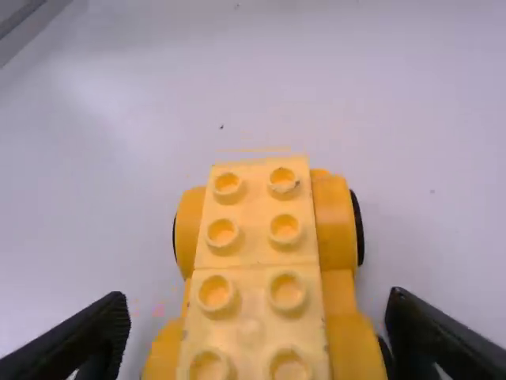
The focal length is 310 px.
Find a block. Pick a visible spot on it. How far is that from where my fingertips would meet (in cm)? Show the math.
Where the fingertips would meet: at (256, 307), depth ≈ 9.5 cm
Block: at (255, 321), depth ≈ 6.3 cm
Forward = object depth − fingertip depth = 6.3 − 9.5 = -3.2 cm
Right of the fingertips ≈ 0.0 cm
Down from the fingertips ≈ -0.9 cm
Straight-line distance = √(forward² + right² + down²) = √((-3.2)² + 0.0² + (-0.9)²) = 3.3 cm
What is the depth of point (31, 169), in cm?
17.8
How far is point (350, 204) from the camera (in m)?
0.088
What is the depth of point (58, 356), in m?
0.063
